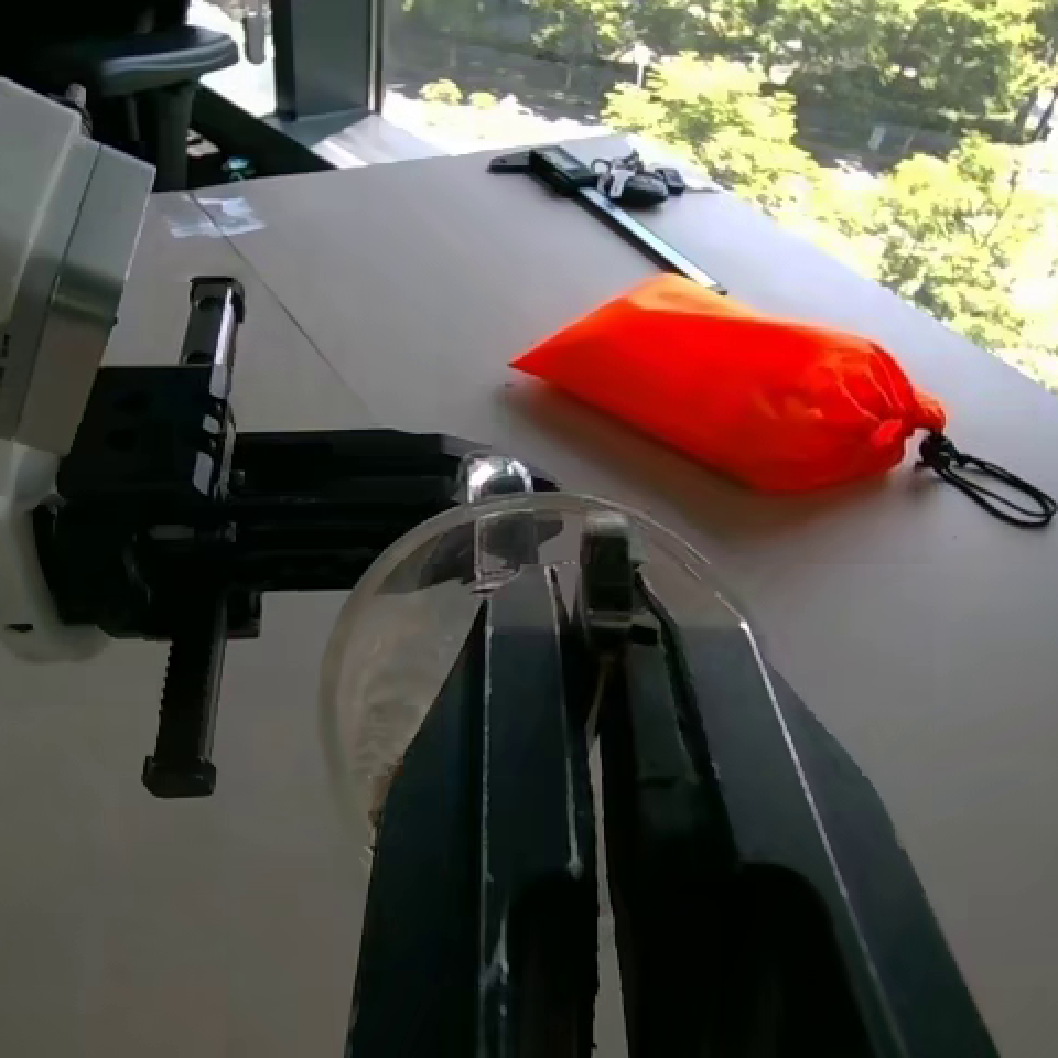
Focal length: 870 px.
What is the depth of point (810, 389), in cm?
40.7
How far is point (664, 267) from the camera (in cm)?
61.3
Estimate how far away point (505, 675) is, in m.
0.073
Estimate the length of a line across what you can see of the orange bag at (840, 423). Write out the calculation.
True span ≈ 26.4 cm
Edge pixels: (565, 330), (1039, 490)
Span in pixels = sqrt((1039 - 565)^2 + (490 - 330)^2) = 500 px
